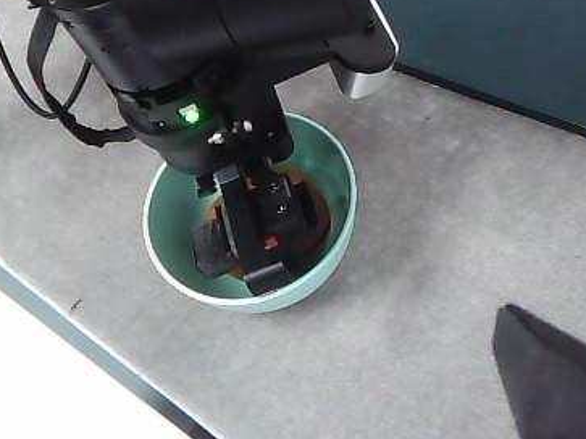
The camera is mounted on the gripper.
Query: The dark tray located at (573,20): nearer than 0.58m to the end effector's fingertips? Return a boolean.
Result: True
